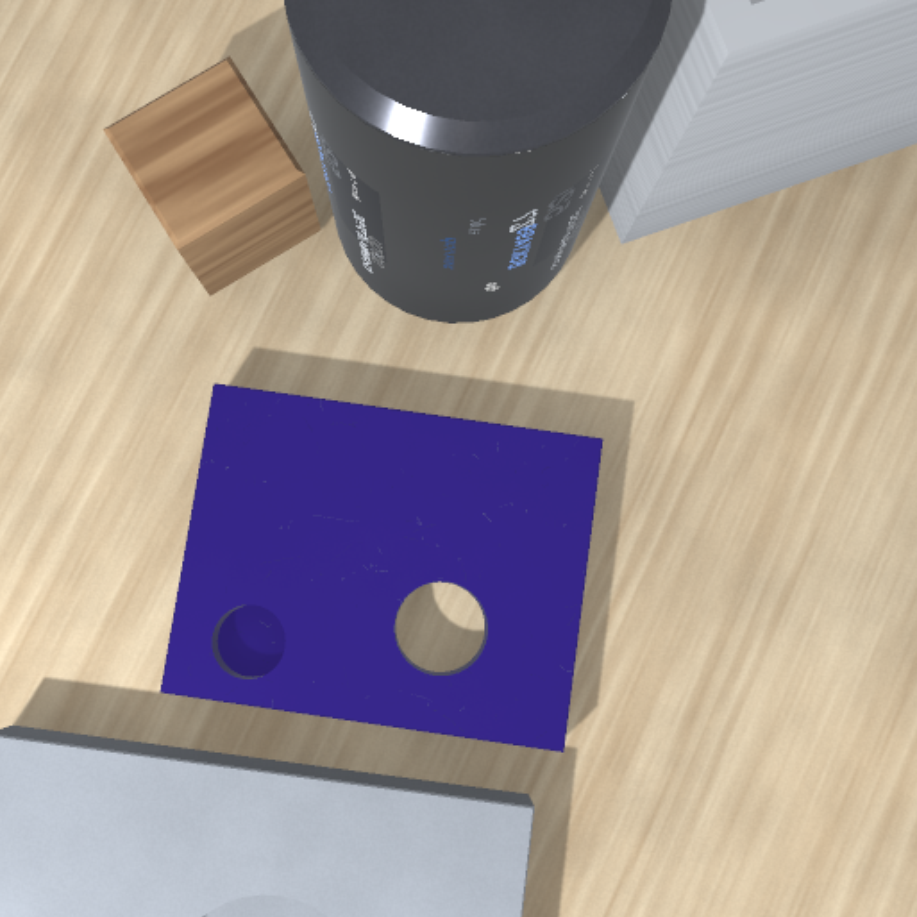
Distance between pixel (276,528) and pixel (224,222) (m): 0.083m
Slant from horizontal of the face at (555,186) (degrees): 90°
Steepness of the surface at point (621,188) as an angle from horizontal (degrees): 90°
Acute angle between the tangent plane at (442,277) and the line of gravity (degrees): 0°
